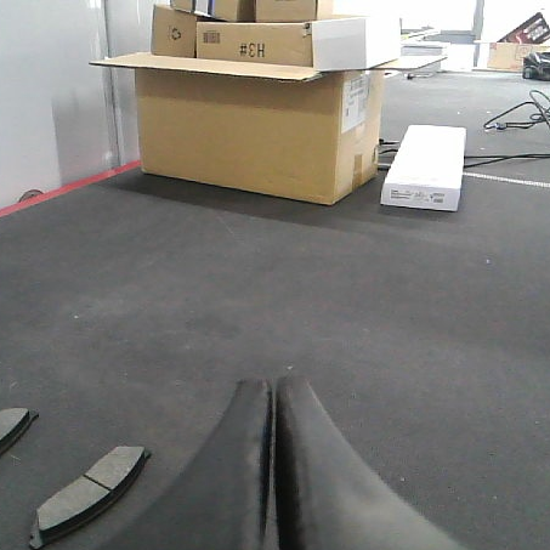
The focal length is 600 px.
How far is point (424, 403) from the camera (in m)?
0.591
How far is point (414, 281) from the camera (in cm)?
84.5
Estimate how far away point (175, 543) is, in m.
0.065
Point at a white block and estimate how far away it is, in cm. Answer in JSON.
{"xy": [425, 173], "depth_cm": 118.4}
